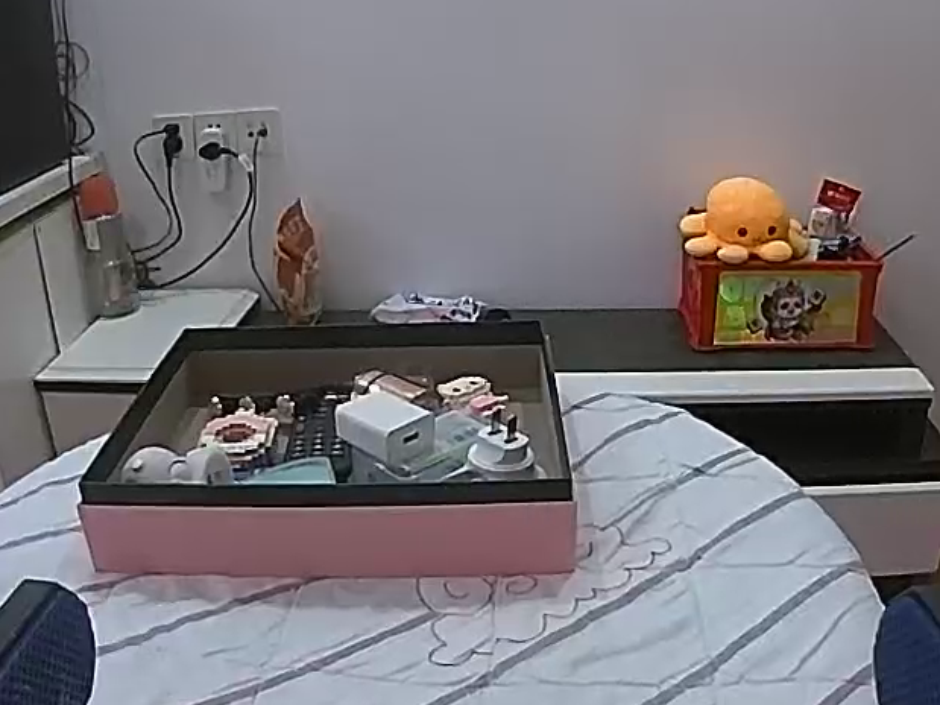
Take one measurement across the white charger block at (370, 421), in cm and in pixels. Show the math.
Real span ≈ 6.5 cm
Opposite edges: (336, 408), (433, 447)
Apparent span = √((433 - 336)² + (447 - 408)²) = 105 px
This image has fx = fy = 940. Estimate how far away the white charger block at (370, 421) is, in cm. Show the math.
Distance from the camera = focal length × real span / apparent span = 940 × 6.5 / 105 = 58.2 cm
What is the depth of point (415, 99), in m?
1.659
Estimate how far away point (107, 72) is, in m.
1.657
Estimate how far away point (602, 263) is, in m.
1.752
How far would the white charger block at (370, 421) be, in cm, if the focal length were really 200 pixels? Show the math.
Distance from the camera = focal length × real span / apparent span = 200 × 6.5 / 105 = 12.4 cm
